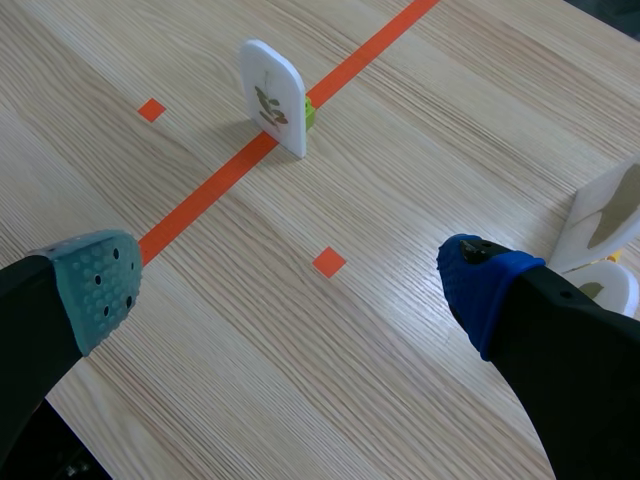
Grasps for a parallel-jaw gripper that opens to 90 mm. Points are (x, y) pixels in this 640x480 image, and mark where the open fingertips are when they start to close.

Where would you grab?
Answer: [[233, 58], [314, 113]]

